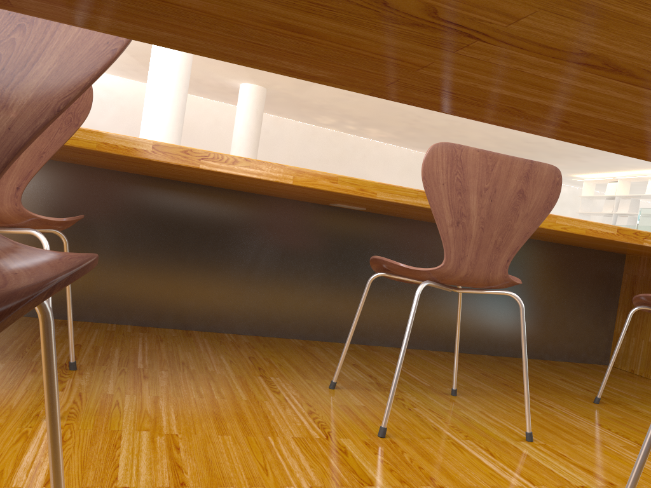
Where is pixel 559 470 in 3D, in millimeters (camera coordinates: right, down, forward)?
(516, 500, 1244)

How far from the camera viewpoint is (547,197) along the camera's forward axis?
140cm

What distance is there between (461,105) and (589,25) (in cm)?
18

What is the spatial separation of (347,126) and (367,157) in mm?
954

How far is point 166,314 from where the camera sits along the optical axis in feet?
6.97

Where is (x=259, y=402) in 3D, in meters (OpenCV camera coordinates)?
(-0.17, 0.40, 1.41)

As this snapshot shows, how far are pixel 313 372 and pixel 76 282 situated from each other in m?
0.92

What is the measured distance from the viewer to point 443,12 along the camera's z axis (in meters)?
0.27

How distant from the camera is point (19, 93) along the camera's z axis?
19.6 inches

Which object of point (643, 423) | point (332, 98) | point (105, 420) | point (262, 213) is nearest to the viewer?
point (105, 420)

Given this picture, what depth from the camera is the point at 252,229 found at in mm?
2204

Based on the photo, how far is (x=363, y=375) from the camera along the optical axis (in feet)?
6.05

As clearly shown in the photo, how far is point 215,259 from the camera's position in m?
2.17

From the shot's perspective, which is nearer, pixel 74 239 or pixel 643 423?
pixel 643 423

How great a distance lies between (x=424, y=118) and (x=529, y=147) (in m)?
1.98

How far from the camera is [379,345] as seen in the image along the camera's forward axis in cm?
240

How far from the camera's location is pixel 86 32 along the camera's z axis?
0.52m

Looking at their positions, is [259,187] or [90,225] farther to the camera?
[90,225]

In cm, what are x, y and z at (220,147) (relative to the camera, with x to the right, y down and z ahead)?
(-194, -179, 1040)

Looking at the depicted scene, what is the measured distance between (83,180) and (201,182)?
0.43 meters

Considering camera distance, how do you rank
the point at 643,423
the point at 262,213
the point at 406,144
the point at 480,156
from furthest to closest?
the point at 406,144 > the point at 262,213 > the point at 643,423 > the point at 480,156

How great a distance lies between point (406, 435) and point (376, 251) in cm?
113

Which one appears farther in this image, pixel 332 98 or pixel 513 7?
pixel 332 98
